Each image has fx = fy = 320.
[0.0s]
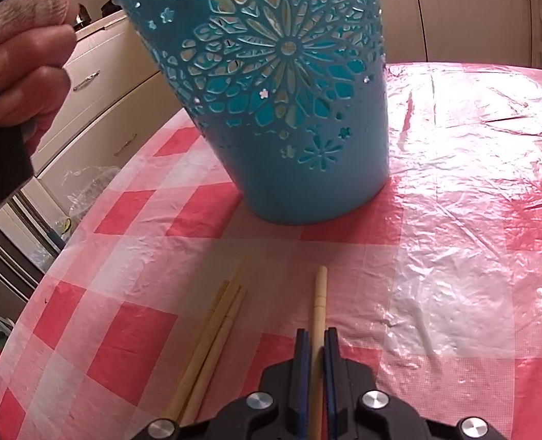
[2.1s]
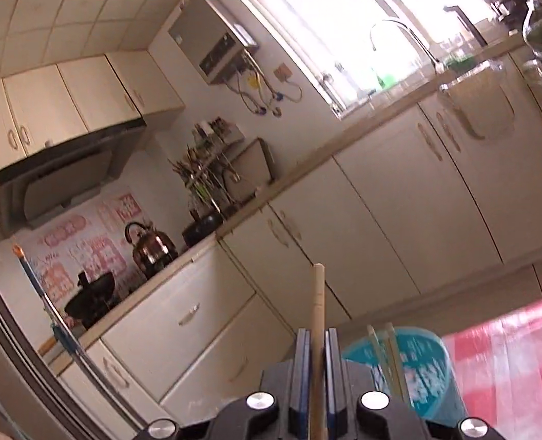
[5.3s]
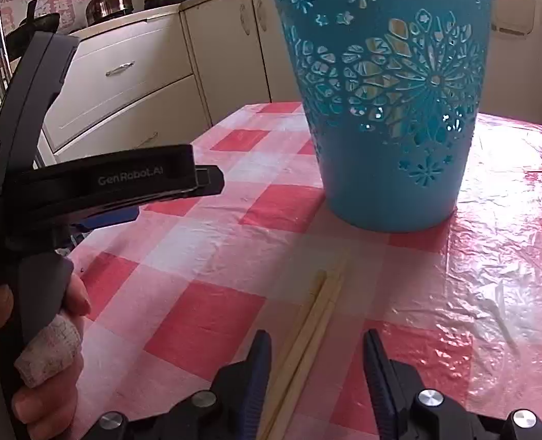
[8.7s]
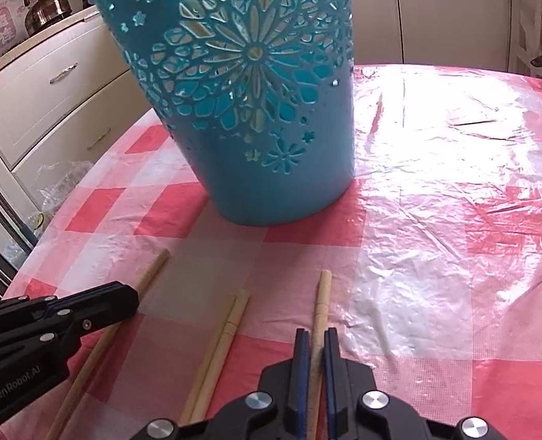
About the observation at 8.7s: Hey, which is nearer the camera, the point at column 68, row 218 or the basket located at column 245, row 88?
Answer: The basket located at column 245, row 88 is closer to the camera.
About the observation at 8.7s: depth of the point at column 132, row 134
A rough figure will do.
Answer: Looks like 36 cm.
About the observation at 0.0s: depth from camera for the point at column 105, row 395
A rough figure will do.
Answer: 14 cm or so.
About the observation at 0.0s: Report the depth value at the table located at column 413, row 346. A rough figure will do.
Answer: I'd estimate 11 cm.
